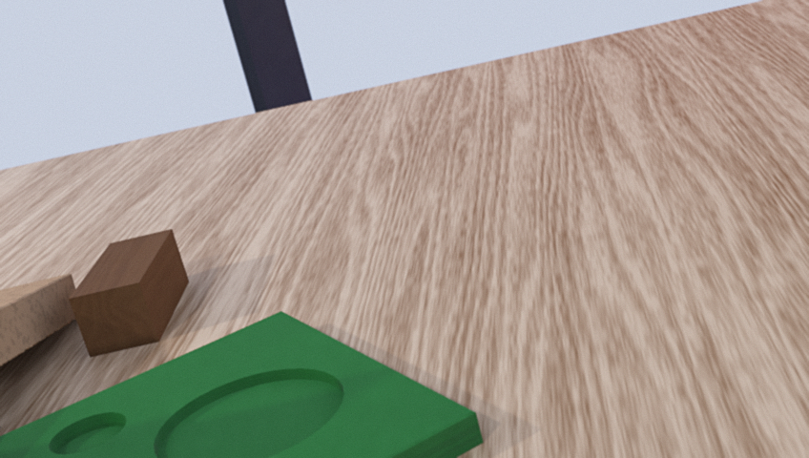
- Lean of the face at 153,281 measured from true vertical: 0°
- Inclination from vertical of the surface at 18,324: 0°
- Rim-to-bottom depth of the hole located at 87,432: 0.4 centimetres
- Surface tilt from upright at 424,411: 90°
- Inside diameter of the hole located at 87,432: 2.1 centimetres
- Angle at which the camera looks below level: 18°
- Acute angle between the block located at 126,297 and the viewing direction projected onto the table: 4°
